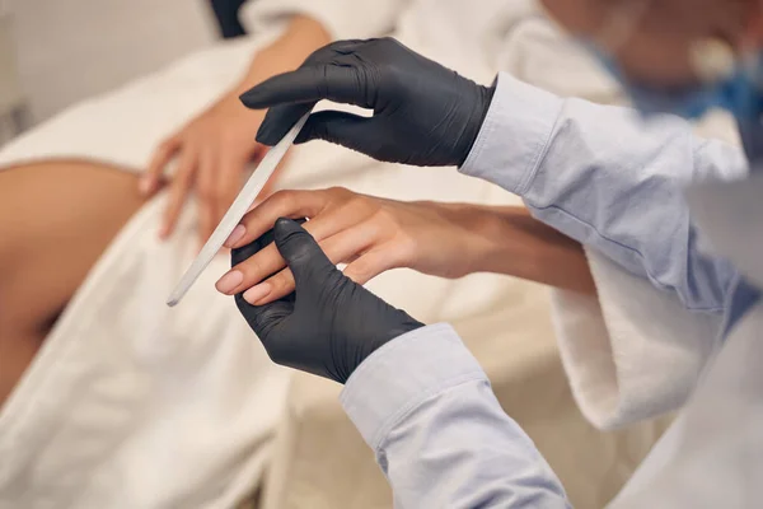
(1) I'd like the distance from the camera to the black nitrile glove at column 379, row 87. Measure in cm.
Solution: Somewhere near 78.7 centimetres.
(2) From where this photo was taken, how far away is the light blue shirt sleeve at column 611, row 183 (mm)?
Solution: It's roughly 824 millimetres from the lens.
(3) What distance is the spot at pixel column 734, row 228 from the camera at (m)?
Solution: That's 0.613 metres.
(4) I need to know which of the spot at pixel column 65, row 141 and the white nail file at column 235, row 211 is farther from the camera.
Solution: The spot at pixel column 65, row 141 is further away.
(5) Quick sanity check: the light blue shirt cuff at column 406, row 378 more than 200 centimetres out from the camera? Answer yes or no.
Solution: no
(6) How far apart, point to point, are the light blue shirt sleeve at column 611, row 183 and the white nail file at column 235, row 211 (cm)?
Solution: I get 27.6 centimetres.
